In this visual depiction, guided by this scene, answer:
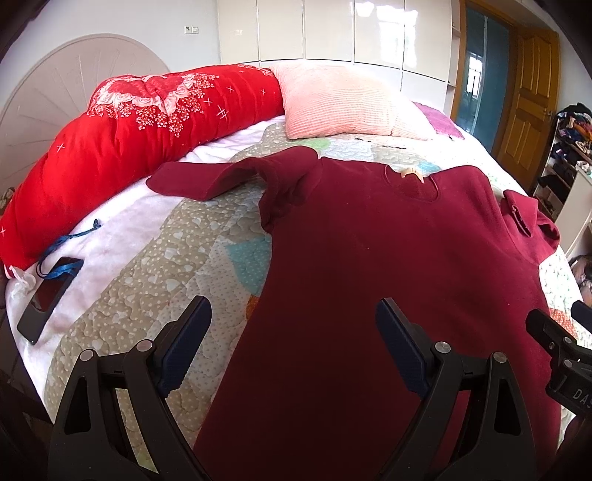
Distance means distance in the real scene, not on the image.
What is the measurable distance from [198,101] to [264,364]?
50.3cm

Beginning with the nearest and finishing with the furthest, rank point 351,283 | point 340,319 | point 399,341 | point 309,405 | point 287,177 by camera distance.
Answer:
point 399,341, point 309,405, point 340,319, point 351,283, point 287,177

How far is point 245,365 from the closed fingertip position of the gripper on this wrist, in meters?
0.06

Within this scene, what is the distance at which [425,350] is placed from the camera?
0.07 meters

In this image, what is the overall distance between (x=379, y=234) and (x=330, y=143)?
288 mm

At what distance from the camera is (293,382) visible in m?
0.13

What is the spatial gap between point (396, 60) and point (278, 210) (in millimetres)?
2009

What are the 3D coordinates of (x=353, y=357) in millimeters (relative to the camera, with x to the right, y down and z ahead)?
(43, 82, 143)

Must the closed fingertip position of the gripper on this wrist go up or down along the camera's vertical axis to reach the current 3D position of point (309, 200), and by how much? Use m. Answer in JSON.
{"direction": "up", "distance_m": 0.086}

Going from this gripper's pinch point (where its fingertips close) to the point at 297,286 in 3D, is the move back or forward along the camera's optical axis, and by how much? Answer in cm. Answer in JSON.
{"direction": "forward", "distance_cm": 6.2}

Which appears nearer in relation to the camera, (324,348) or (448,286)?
(324,348)

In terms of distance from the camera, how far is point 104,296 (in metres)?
0.18

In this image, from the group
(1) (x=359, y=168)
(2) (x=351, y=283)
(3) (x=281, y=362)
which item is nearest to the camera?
(3) (x=281, y=362)

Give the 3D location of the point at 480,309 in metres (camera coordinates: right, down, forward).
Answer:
(0.183, 0.066, 0.159)

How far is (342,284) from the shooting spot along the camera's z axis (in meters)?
0.19

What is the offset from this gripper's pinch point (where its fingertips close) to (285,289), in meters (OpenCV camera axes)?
(-0.006, 0.005, 0.060)

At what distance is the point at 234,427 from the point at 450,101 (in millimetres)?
2904

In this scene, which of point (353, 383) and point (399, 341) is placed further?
point (353, 383)

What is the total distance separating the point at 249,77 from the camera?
1.692 ft

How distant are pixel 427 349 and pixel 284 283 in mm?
139

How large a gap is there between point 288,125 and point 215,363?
458 mm

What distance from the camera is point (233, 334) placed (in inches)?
6.64

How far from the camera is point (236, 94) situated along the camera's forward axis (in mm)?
470

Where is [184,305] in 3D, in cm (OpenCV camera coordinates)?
(-9.9, 5.7, 18.5)

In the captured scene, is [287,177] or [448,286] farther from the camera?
[287,177]

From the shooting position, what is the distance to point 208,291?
0.653 ft

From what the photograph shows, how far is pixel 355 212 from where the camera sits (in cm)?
26.3
